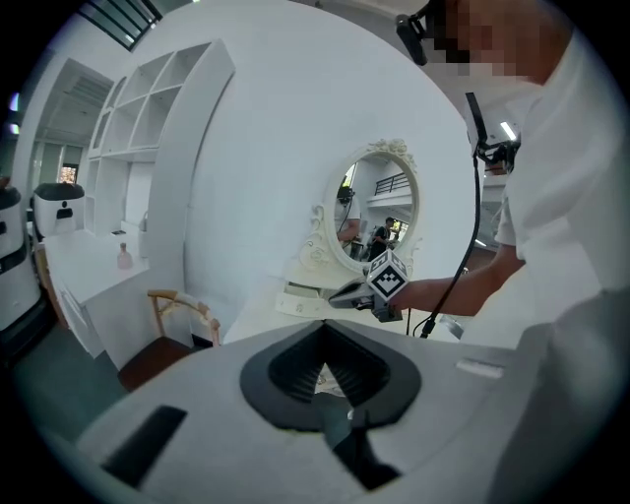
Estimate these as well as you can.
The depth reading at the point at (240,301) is 83cm.
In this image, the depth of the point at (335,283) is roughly 71cm.
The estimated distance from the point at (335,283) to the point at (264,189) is 58cm.
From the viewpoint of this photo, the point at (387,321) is 33cm away.
